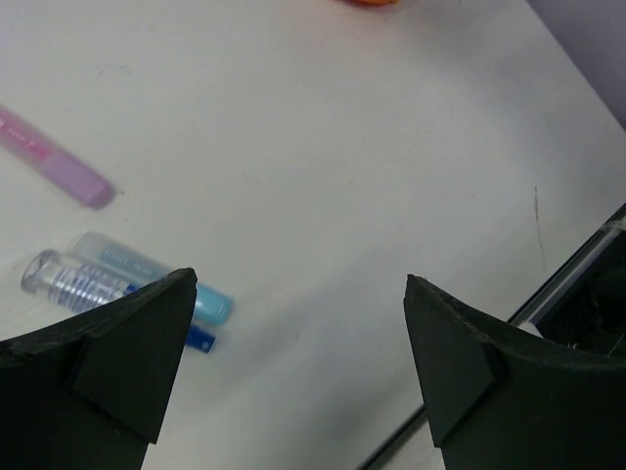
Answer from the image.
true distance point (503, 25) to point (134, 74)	46.9 centimeters.
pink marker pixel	(64, 164)
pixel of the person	Person not found.
